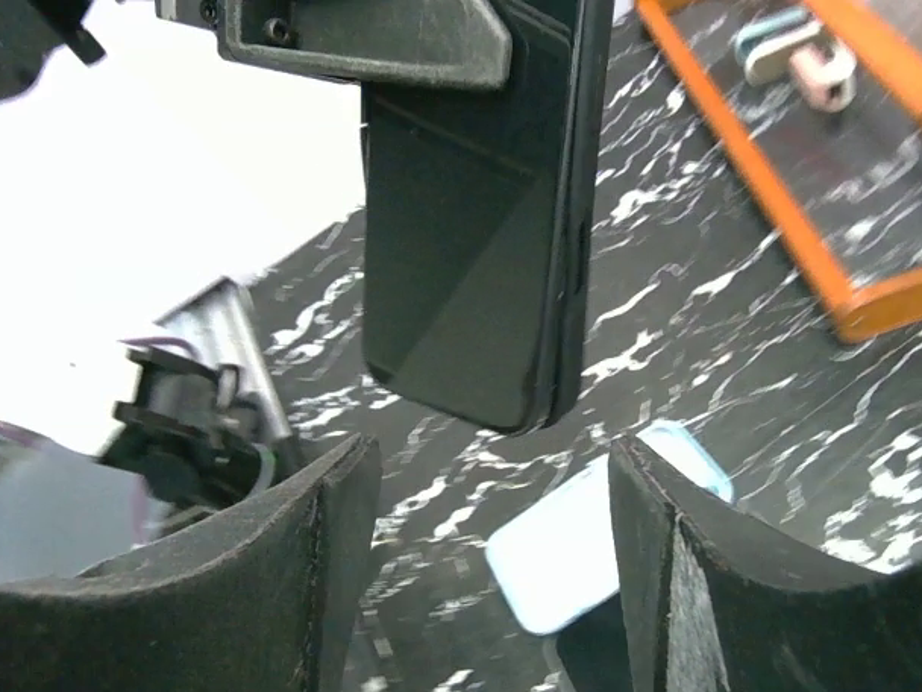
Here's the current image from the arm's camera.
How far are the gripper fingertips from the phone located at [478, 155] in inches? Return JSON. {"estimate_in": 3.0}
